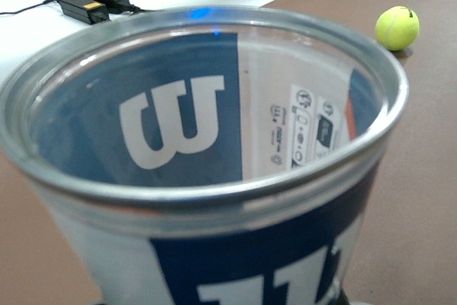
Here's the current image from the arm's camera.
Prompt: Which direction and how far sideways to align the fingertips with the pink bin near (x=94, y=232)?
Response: not in frame

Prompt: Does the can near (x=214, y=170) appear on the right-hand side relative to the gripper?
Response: no

